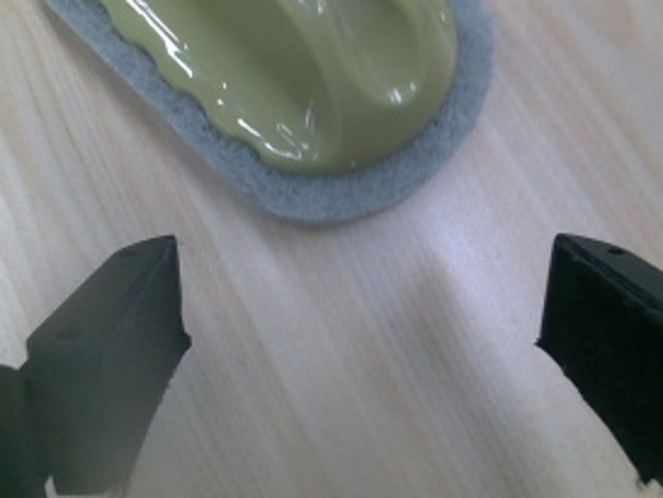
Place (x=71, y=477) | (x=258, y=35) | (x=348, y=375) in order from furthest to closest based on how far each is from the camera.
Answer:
1. (x=348, y=375)
2. (x=258, y=35)
3. (x=71, y=477)

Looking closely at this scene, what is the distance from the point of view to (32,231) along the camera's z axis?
0.145 m

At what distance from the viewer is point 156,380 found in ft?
0.284

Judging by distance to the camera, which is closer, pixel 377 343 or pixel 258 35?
pixel 258 35

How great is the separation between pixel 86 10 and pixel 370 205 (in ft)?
0.279

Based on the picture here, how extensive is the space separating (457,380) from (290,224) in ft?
0.206

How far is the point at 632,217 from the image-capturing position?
150 mm

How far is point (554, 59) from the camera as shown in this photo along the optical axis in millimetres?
152

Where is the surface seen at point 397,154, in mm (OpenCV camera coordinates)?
(15, -22, 124)

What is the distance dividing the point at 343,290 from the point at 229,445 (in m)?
0.052

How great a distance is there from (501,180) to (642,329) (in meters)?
0.080

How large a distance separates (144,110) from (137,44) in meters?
0.026

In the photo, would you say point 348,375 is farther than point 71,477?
Yes

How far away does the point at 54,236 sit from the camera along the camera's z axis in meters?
0.146

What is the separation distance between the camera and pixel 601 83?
0.152 metres

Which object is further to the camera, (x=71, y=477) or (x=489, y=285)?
(x=489, y=285)

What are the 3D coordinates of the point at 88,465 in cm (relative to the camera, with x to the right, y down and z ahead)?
(-3.1, 2.8, 6.8)

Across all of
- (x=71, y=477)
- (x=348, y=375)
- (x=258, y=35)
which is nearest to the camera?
(x=71, y=477)

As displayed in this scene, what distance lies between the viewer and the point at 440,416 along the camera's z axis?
0.146m

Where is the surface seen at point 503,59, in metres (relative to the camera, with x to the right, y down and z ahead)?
(0.049, -0.054, 0.151)

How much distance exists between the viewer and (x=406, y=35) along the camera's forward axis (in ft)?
0.350

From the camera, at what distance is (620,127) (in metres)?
0.151

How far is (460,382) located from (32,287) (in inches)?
4.78
